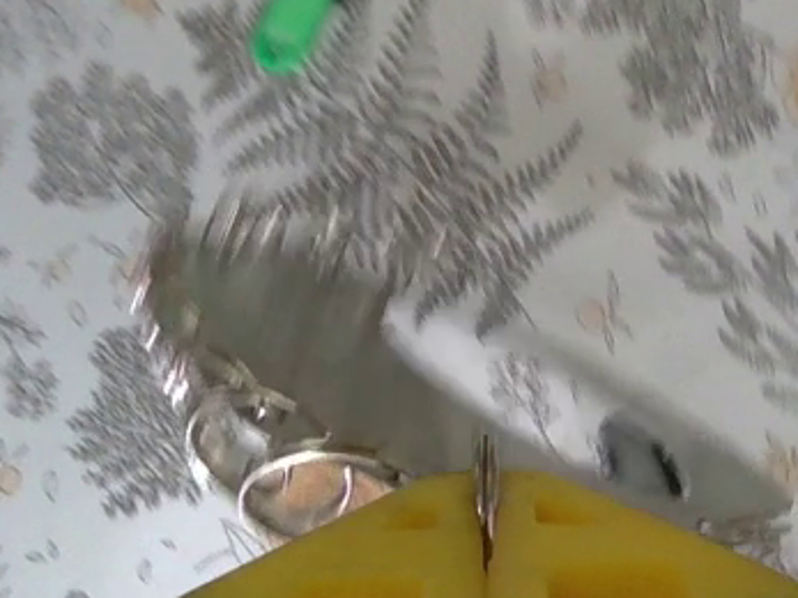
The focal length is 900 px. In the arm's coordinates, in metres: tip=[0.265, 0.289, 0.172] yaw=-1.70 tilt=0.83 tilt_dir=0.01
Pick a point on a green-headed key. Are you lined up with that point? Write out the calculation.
Green-headed key: pixel (300, 5)
Where the gripper would land if lowered straight down: (570, 529)
Offset right in the image ≈ -0.081 m
Offset up in the image ≈ 0.163 m
Image right, in the arm's axes = (cos(yaw), sin(yaw)) = (cos(-1.70), sin(-1.70)) = (-0.129, -0.992)
Image up, in the arm's axes = (-sin(yaw), cos(yaw)) = (0.992, -0.129)
Move = offset right · image right + offset up · image up = -0.081 · (-0.129, -0.992) + 0.163 · (0.992, -0.129) = (0.172, 0.059) m
Target = tip + move = (0.265, 0.289) + (0.172, 0.059) = (0.437, 0.348) m
Length of the move = √(0.172² + 0.059²) = 0.182 m
Lined up (within 0.02 m)? 0.182 ≥ 0.02, so no
